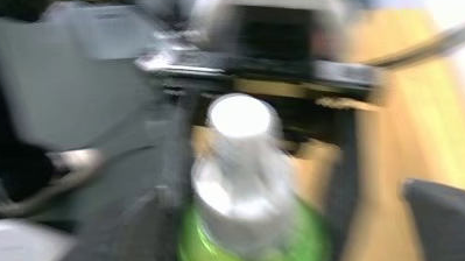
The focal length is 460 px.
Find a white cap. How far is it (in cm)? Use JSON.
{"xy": [242, 180], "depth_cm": 11.3}
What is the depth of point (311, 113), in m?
0.18
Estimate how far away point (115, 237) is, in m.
0.08
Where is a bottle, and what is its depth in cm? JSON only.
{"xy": [253, 244], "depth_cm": 12.2}
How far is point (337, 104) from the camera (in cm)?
17.6
